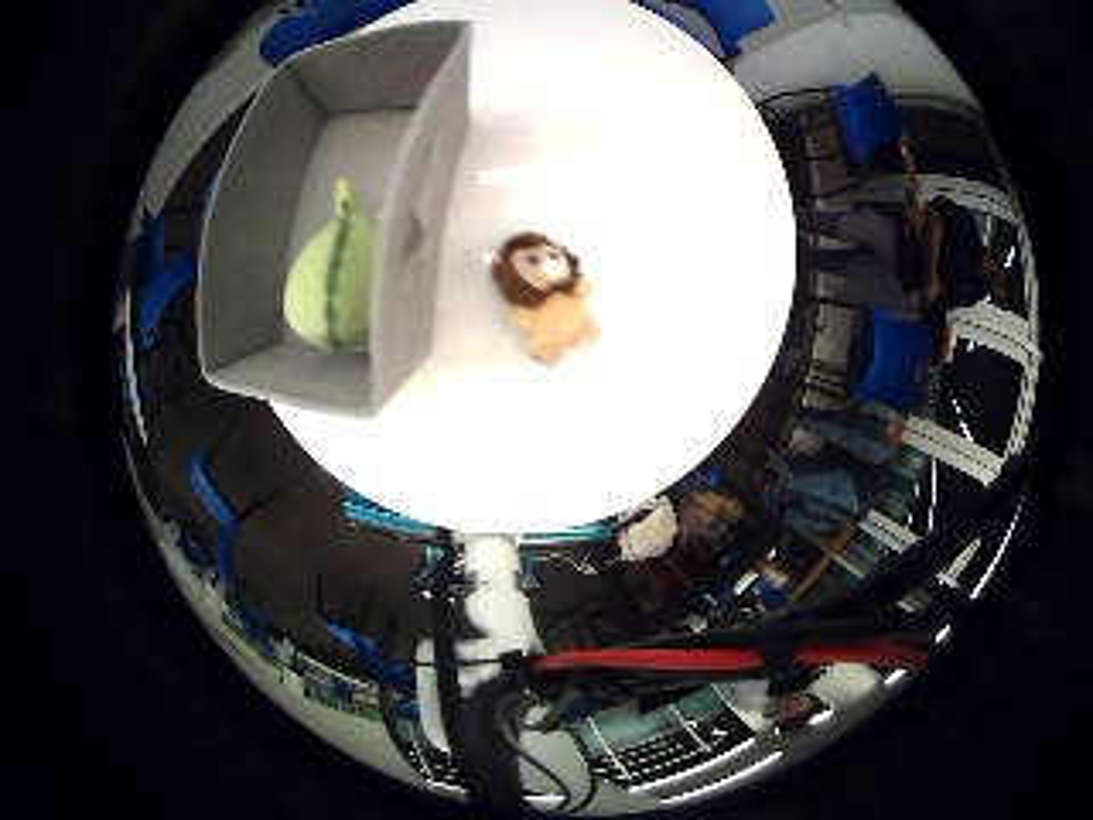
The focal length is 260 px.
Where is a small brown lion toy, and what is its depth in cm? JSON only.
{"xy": [541, 281], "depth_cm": 24.9}
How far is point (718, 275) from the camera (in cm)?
39.8
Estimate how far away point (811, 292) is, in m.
1.749
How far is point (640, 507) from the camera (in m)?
1.175
